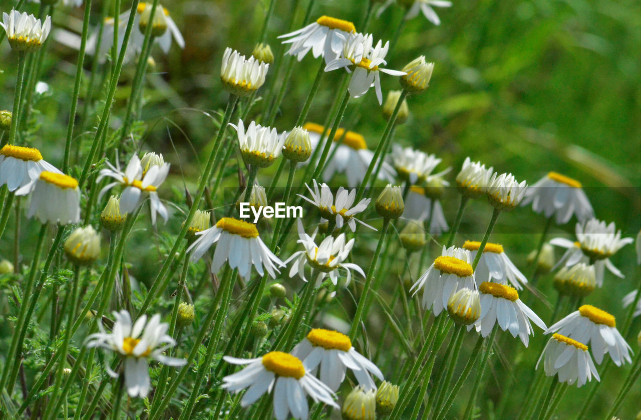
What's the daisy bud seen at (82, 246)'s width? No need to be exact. 1 centimeter
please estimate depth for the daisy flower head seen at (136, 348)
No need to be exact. 29 centimeters
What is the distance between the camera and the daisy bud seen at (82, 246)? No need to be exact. 32 centimeters
